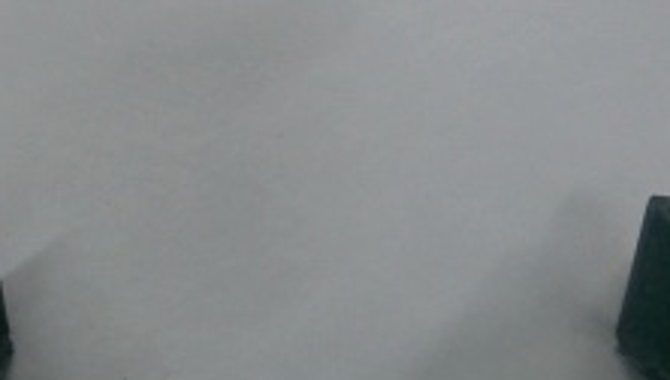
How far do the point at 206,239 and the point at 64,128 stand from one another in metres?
0.032

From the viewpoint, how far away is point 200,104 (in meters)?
0.111

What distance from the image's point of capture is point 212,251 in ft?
0.323

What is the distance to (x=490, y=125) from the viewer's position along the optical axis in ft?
0.376

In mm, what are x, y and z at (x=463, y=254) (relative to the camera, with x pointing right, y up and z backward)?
(19, -10, -103)

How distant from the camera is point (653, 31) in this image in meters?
0.128

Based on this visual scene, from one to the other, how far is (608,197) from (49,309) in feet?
0.293

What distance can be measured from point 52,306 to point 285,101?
0.050 m

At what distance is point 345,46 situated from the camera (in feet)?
0.391

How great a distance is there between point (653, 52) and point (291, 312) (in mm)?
82

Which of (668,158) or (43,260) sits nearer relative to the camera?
(43,260)

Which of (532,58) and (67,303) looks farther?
(532,58)

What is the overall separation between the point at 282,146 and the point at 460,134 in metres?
0.030

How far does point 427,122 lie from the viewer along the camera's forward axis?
11.4 cm

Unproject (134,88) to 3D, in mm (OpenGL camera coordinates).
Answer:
(-35, 17, -111)

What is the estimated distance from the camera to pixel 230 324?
0.307ft

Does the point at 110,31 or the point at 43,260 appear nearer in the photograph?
the point at 43,260

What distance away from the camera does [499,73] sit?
0.120 m

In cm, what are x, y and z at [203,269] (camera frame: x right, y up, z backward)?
(-2.0, -1.2, -9.7)

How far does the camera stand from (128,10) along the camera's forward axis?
0.388 feet
